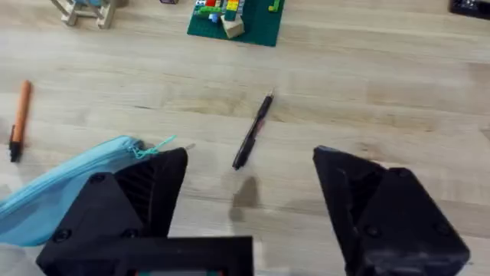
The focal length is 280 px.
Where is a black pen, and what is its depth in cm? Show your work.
Pixel: (253, 132)
Endpoints: (236, 169), (272, 91)
Span in pixels = sqrt((272 - 236)^2 + (169 - 91)^2) = 86 px
True span: about 14.1 cm
Depth = focal length * true span / span in pixels = 280 * 14.1 / 86 = 45.9 cm
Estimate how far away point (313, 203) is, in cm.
41.1
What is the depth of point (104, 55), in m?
0.503
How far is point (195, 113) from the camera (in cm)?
46.1
